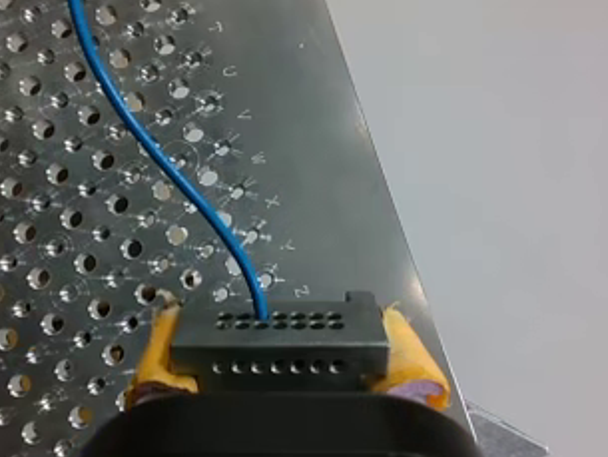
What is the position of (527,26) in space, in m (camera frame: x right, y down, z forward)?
(0.099, -0.090, 0.279)

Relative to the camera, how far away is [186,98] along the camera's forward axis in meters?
0.26

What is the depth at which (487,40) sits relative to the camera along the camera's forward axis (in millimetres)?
277

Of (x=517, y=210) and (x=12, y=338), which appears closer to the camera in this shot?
(x=12, y=338)

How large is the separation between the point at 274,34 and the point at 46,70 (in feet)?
0.33

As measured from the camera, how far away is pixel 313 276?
0.26 meters

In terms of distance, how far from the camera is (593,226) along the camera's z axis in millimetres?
274

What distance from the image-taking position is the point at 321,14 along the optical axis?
268 mm

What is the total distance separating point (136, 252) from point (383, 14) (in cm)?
15.1

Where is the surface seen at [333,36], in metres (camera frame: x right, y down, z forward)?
(0.013, -0.084, 0.267)

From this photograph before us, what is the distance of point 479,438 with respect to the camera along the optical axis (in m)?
0.27

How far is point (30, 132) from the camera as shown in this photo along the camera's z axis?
0.827 ft

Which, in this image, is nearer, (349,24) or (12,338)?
(12,338)

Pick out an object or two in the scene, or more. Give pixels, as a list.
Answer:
- blue cable (174,172)
- black connector (280,342)

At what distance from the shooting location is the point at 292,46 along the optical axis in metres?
0.27

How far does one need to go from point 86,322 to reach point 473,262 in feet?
0.55

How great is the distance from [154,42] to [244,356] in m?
0.19

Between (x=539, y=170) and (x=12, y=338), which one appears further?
(x=539, y=170)
